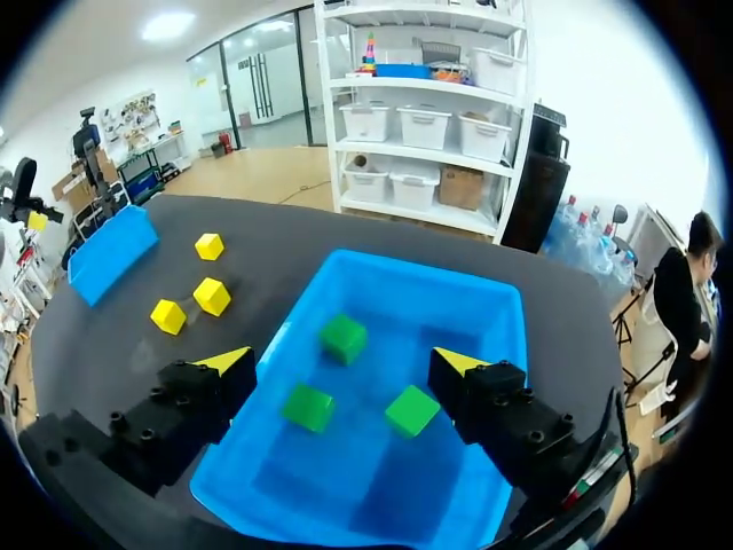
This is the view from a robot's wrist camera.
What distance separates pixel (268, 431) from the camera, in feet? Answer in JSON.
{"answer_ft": 0.5}
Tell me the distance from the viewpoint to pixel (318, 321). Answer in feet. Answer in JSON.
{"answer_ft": 0.7}
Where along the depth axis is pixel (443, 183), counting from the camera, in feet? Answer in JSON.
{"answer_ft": 4.4}
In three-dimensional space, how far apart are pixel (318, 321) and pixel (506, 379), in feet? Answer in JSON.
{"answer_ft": 0.5}
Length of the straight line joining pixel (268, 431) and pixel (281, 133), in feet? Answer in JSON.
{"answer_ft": 12.1}
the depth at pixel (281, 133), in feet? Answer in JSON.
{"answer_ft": 10.0}
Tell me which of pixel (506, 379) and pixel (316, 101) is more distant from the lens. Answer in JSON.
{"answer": "pixel (316, 101)"}
